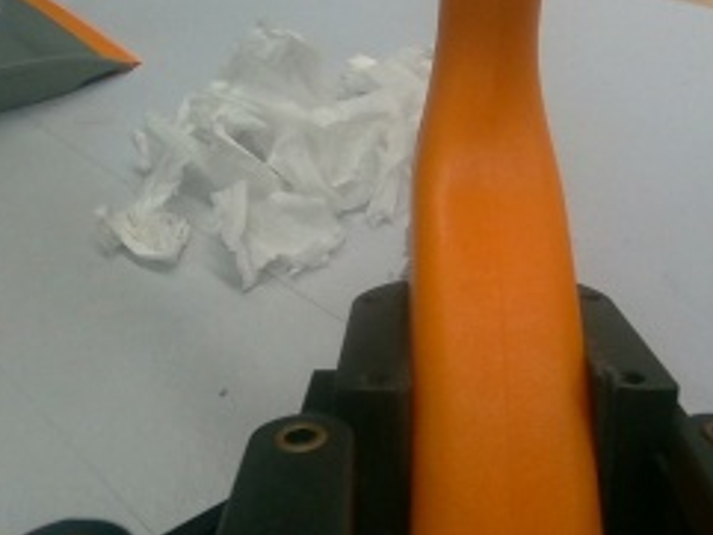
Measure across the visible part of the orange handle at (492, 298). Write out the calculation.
Physical size ≈ 2.2 cm
Opposite edges: (412, 298), (575, 298)
Size in the image = 575 - 412 = 163 px
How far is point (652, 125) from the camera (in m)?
0.302
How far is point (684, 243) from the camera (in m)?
0.249
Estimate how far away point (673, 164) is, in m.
0.282
